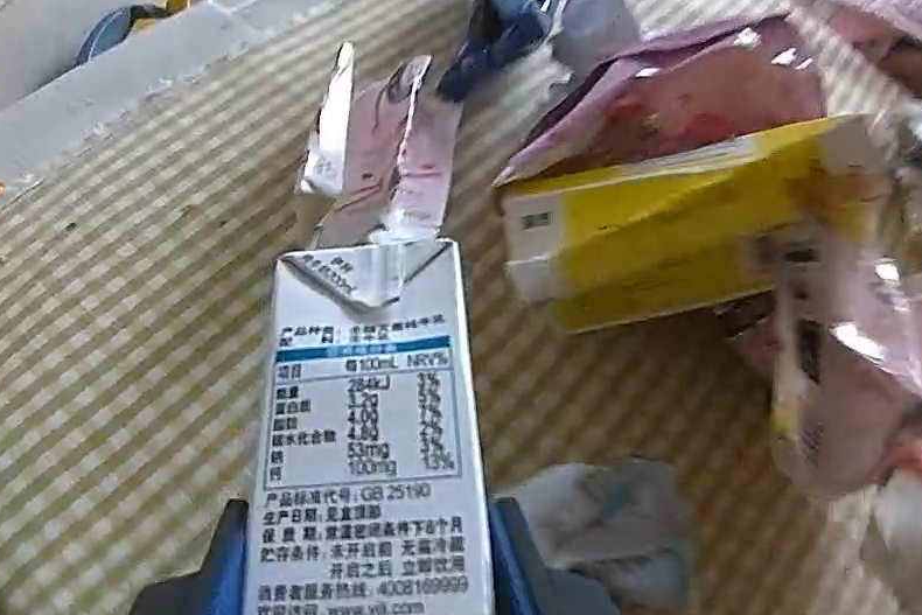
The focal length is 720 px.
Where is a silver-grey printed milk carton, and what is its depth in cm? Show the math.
Pixel: (363, 542)
Endpoints: (244, 535), (489, 535)
Apparent span = 489 - 244 = 245 px
Physical span ≈ 3.7 cm
Distance from the camera = focal length × physical span / apparent span = 720 × 3.7 / 245 = 10.9 cm
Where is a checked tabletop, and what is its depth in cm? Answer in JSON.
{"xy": [100, 355], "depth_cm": 23.8}
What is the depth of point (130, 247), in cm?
26.2
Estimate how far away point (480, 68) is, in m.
0.292
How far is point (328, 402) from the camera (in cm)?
12.1
